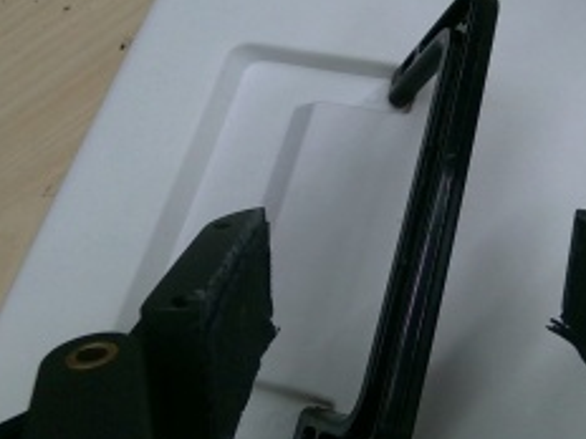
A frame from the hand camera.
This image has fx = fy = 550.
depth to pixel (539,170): 14.2 centimeters.
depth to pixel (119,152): 16.9 centimeters.
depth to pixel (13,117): 21.7 centimeters.
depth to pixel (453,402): 12.8 centimeters.
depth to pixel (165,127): 17.0 centimeters.
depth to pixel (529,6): 16.0 centimeters.
